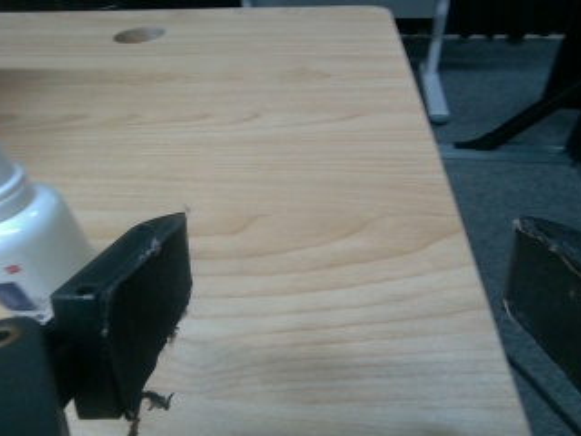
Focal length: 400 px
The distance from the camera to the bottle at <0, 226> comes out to 11.1 cm.
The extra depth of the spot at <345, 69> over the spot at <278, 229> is 12.7 cm.
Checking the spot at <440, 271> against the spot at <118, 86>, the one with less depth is the spot at <440, 271>.
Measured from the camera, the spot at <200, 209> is 19.3 cm away.
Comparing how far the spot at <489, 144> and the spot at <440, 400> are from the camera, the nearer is the spot at <440, 400>.
